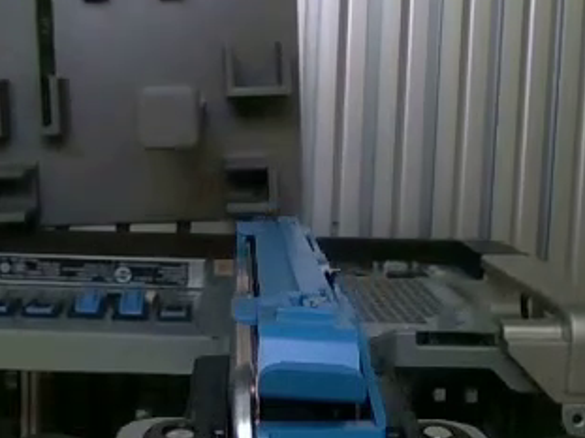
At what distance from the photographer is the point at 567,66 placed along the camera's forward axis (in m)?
0.491

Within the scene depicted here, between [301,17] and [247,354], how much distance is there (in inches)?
14.16

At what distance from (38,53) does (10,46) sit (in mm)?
19

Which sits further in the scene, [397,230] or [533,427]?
[397,230]

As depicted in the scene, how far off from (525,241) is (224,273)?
0.663 ft

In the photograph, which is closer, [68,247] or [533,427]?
[533,427]

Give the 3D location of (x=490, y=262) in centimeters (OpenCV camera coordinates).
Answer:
(11.1, 2.4, 43.3)

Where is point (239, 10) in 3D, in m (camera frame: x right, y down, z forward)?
(-0.033, -0.131, 0.457)

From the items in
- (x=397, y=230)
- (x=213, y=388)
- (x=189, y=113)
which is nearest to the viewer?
(x=213, y=388)

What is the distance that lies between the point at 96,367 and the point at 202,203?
0.580ft

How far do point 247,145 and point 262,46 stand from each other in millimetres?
64

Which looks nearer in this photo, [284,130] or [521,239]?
[284,130]

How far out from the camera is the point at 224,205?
475mm

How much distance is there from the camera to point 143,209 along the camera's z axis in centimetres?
47.0

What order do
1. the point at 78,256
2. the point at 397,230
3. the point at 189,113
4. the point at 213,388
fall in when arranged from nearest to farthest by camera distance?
the point at 213,388
the point at 189,113
the point at 78,256
the point at 397,230

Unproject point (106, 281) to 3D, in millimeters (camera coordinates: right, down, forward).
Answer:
(-116, 38, 460)

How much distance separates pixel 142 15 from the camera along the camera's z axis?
0.450 metres

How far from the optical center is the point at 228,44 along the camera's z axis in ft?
1.493

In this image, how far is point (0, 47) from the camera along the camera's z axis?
0.445 m

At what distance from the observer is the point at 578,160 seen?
503 millimetres

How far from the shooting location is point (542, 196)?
50.2 cm

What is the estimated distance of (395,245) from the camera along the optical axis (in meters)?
0.477

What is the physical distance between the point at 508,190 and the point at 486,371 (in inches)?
7.00
